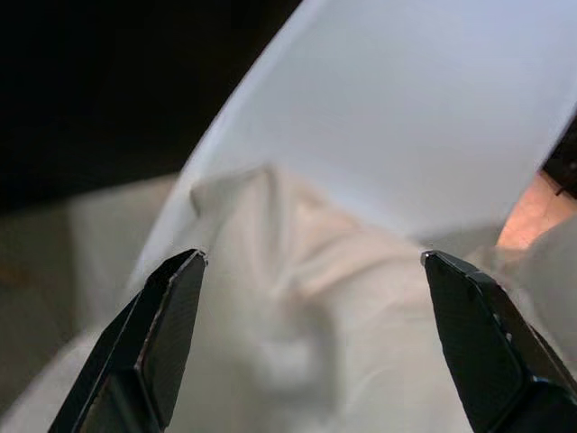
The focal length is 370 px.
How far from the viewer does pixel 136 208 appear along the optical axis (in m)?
0.866

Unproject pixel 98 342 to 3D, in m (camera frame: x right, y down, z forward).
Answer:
(-0.039, 0.026, 0.076)

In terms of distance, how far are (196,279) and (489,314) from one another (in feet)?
0.246

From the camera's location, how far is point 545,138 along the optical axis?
0.446m

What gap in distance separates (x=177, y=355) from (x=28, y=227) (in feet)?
3.246

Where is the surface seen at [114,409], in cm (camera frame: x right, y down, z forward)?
(-3.2, 3.5, 6.7)

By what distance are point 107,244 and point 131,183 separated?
15.6 cm

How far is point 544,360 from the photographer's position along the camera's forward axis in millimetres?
70

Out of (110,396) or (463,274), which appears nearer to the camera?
(110,396)

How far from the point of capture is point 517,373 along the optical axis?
0.069 metres

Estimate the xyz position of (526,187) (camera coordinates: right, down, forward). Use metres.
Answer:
(0.303, -0.037, 0.469)

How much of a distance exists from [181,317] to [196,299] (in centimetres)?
1.7

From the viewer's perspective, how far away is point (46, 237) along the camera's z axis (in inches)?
34.09

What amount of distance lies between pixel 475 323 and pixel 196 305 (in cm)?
7.4

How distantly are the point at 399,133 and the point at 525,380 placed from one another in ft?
1.270

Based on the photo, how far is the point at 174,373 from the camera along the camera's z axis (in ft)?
0.278

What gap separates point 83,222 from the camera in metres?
0.865

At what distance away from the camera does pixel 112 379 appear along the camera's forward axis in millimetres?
66

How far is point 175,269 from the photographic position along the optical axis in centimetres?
9.3
